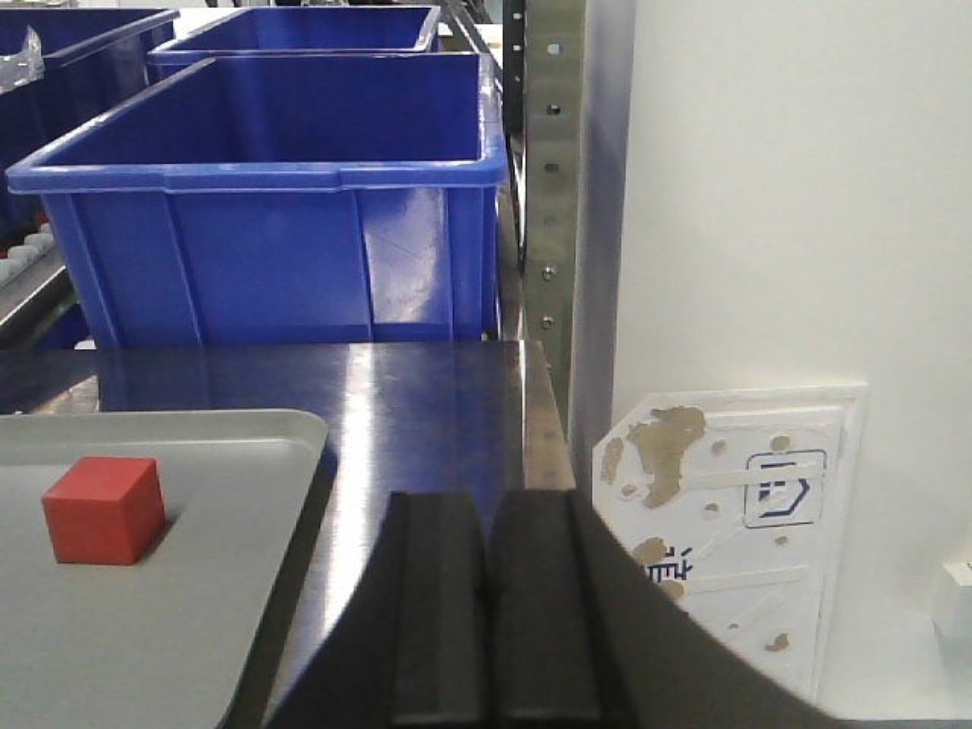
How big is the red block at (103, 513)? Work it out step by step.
Actual span ≈ 4.8 cm
Opposite edges: (103, 457), (103, 562)
Span in pixels = 562 − 457 = 105 px
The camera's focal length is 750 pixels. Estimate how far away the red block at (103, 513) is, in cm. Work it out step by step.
Depth = focal length × actual span ÷ span in pixels = 750 × 4.8 ÷ 105 = 34.3 cm
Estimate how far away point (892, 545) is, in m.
0.943
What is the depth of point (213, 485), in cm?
41.0
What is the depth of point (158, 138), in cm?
72.9
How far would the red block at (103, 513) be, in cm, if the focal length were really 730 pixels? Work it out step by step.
Depth = focal length × actual span ÷ span in pixels = 730 × 4.8 ÷ 105 = 33.4 cm
